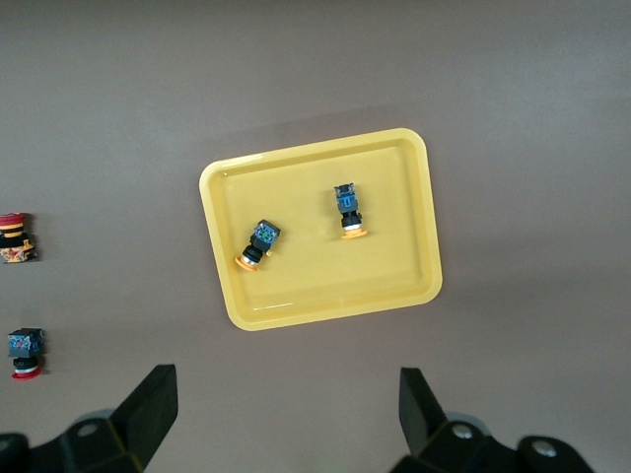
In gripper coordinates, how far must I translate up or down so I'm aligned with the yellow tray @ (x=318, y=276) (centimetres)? down by 5.2 cm
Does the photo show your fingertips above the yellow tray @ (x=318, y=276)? no
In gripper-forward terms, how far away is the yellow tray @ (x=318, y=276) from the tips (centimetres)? 43.8 cm
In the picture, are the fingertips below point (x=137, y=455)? no
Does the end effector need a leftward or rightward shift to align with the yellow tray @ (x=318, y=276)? right
